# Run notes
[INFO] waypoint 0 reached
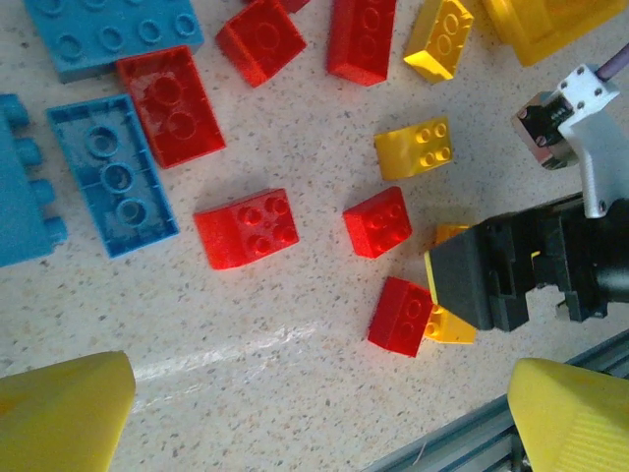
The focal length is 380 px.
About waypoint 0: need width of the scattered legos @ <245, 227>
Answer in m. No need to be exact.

0.03 meters.

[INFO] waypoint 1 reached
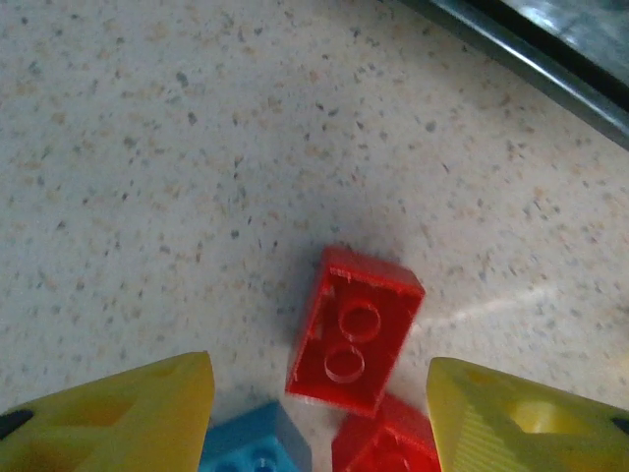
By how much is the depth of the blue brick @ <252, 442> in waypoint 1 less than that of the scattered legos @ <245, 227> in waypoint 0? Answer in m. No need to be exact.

0.06 meters.

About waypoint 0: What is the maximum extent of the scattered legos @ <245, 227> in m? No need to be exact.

0.05 meters.

